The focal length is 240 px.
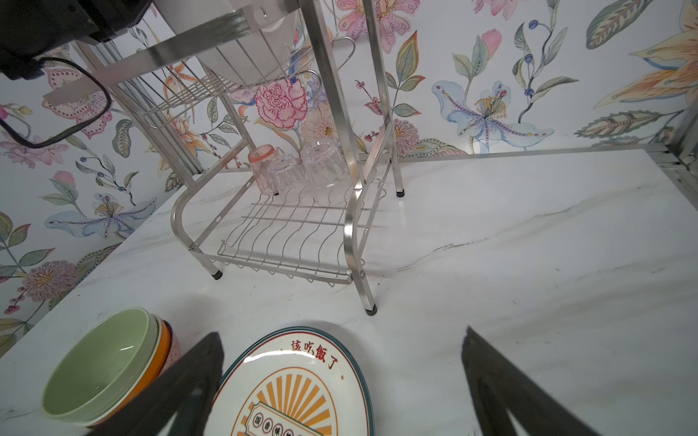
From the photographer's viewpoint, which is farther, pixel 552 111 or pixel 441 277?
pixel 552 111

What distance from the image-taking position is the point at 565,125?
1.515 feet

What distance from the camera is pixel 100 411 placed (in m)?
0.263

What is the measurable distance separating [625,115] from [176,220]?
77.8 centimetres

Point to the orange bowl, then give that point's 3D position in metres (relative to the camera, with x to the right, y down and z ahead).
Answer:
[162, 359], at (-0.223, 0.181, 0.308)

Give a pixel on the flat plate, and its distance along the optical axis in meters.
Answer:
(295,380), 0.292 meters

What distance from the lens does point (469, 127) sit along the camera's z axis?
52.5cm

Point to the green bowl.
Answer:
[98,370]

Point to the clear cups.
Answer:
(325, 164)

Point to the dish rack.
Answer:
[327,75]

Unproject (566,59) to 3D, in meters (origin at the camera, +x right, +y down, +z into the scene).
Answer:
(0.376, -0.228, 0.404)

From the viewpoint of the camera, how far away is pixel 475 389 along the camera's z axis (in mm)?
87

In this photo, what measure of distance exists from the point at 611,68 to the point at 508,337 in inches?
17.29

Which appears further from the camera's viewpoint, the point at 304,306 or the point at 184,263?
the point at 184,263

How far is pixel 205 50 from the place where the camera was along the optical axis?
0.158m

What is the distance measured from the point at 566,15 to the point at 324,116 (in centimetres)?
46.0

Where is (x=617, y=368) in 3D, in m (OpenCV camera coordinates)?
(0.267, 0.146, 0.234)

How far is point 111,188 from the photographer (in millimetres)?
691

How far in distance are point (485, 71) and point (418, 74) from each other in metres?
0.119

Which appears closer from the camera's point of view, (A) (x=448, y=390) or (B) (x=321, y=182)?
(A) (x=448, y=390)

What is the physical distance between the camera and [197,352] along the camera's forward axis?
0.081 metres

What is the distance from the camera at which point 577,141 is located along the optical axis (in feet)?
1.526
